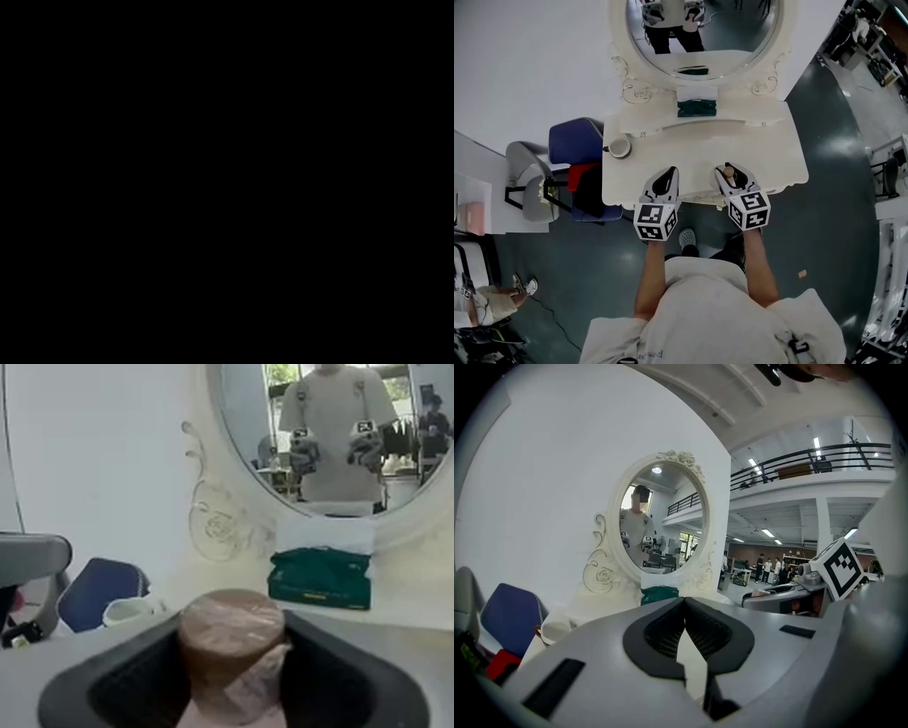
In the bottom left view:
Of pixel (126, 371) and pixel (147, 691), which one is farther from the camera? Reply in plain English.
=> Pixel (126, 371), it's more distant.
Tell me the distance from the viewpoint to the small container seen at (227, 654). Roughly is fine. Reply in plain English.
=> The depth is 0.08 metres.
How far is pixel (425, 637) from me, looking through this camera? Roughly is fine. Reply in plain English.
=> I'd say 0.33 metres.
Of pixel (318, 444) and pixel (184, 561), which has the smaller depth? Reply in plain English.
=> Pixel (318, 444).
Give me the depth of pixel (446, 566). Roughly is fine. Reply in plain English.
=> 0.36 metres from the camera.
